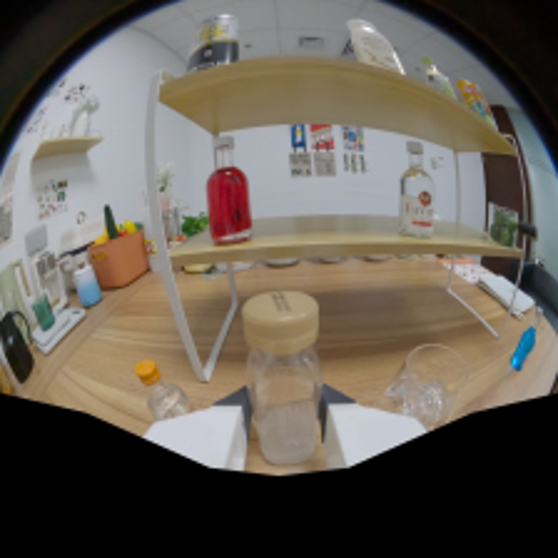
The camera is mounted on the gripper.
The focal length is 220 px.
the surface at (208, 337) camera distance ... 321 mm
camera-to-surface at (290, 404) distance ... 94 mm
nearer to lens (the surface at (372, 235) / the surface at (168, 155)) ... the surface at (372, 235)
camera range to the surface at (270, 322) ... 86 mm
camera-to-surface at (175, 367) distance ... 258 mm
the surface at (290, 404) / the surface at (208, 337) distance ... 258 mm
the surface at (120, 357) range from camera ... 264 mm
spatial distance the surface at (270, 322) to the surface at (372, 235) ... 146 mm
